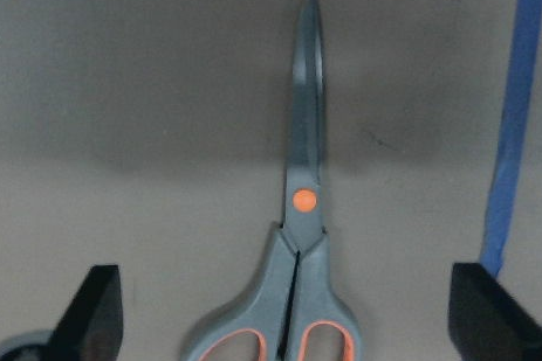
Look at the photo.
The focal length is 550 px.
### Can you tell me how I should move the hand, sideways, vertically and forward or back, to get to the scissors? Give it in centimetres.
Right 0.6 cm, down 5.1 cm, forward 7.7 cm

### Robot, how far forward along the tool axis is the handle near x=258, y=313 from your fingertips? Give it in centimetres.
7.1 cm

